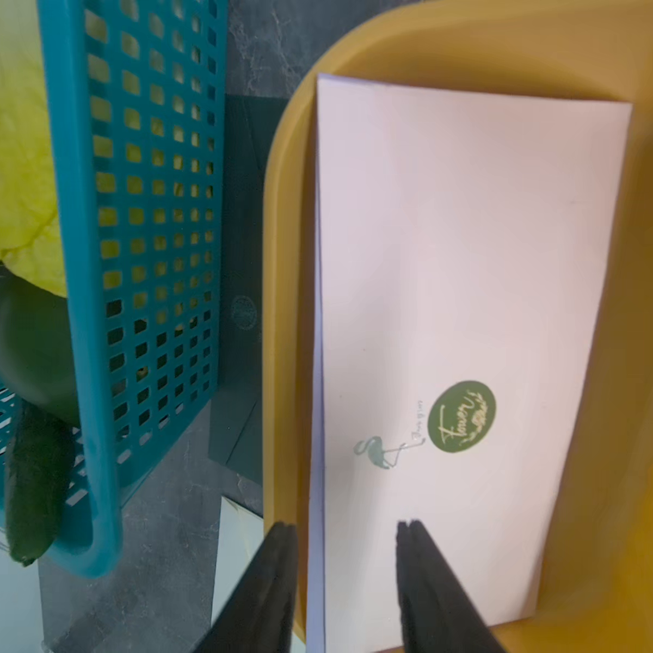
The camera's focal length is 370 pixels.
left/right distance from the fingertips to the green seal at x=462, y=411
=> right by 0.047m
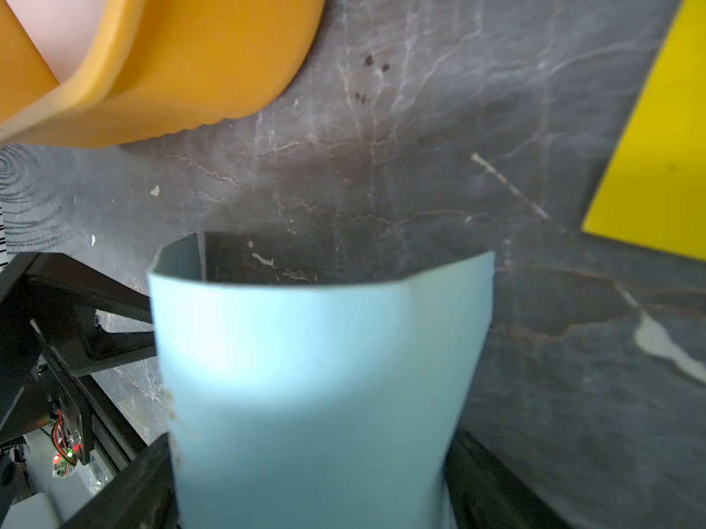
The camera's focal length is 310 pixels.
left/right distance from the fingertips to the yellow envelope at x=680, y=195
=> right by 0.073m
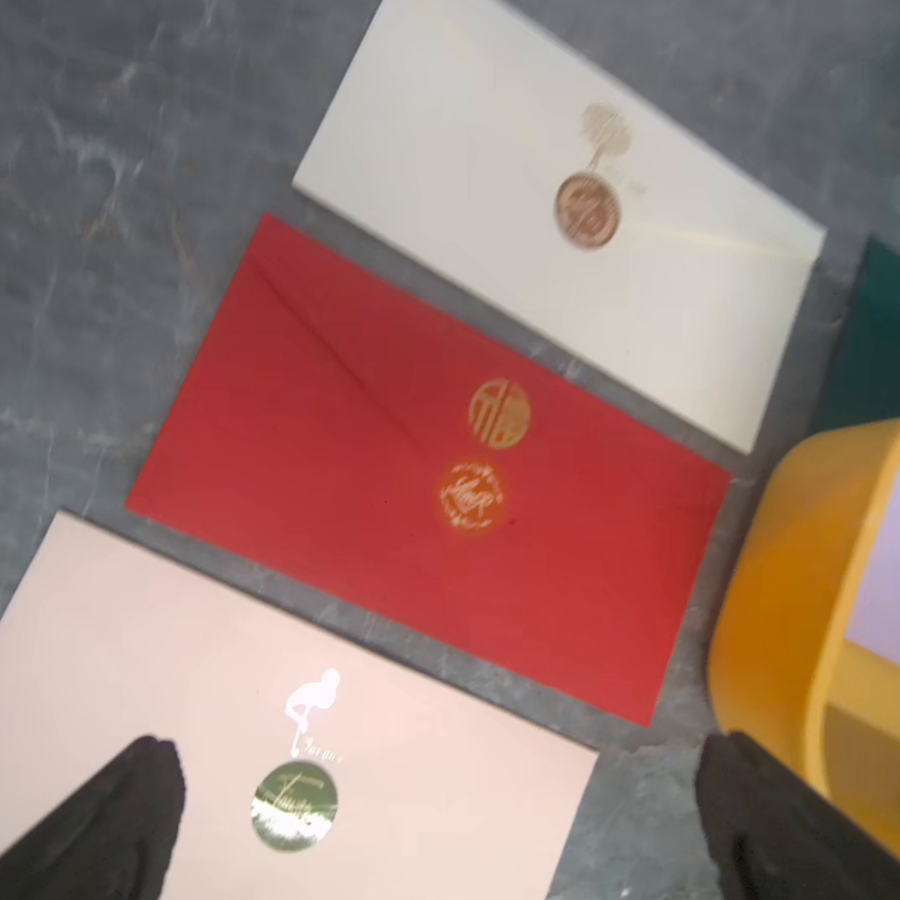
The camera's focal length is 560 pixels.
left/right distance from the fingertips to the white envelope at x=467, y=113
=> right by 0.013m
